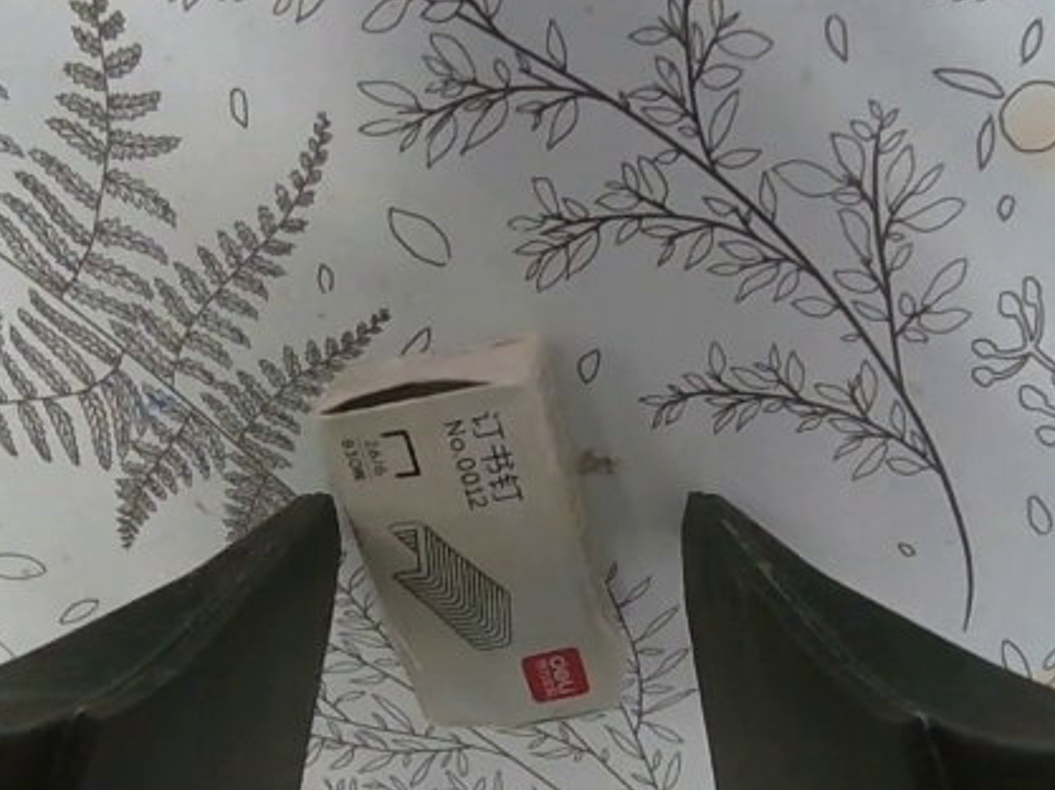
Prompt: Let's figure out how wide the box at x=446, y=451 is.
1. 4.9 cm
2. 3.1 cm
3. 7.9 cm
Response: 2.

Prompt: Report the longest visible dimension of the box at x=446, y=451.
1. 5.6 cm
2. 2.6 cm
3. 12.3 cm
Response: 1.

Prompt: The box at x=446, y=451 is how far from the camera?
1. 13.0 cm
2. 21.4 cm
Response: 1.

